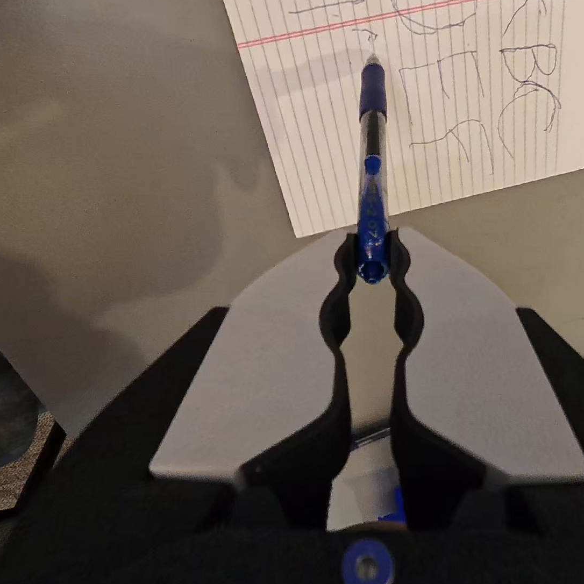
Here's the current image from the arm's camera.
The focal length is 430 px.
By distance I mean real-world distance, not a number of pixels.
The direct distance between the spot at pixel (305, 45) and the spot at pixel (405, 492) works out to 35 cm.
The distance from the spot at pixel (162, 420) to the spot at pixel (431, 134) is 20 cm.
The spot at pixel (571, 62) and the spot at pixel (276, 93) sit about 16 cm from each other.
